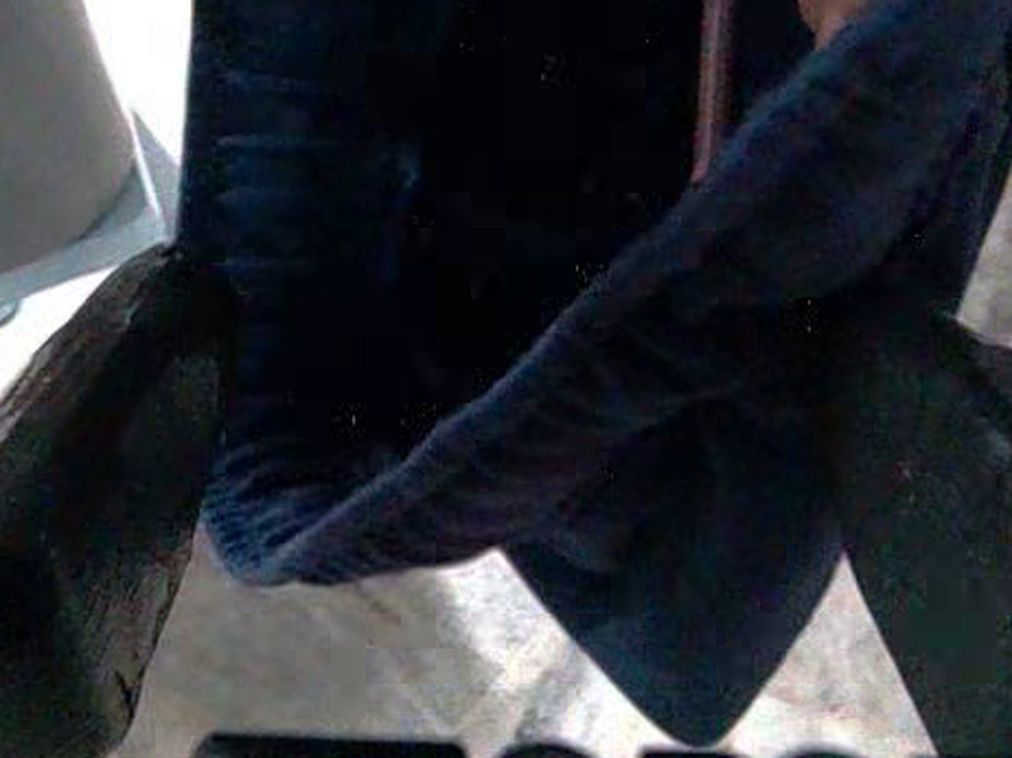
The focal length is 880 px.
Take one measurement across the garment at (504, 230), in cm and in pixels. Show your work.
Physical span ≈ 10.9 cm
Edges: (184, 210), (973, 261)
Apparent span = √((973 - 184)² + (261 - 210)²) = 791 px
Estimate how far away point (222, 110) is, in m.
0.14
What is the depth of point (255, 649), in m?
0.77
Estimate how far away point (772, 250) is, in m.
0.07
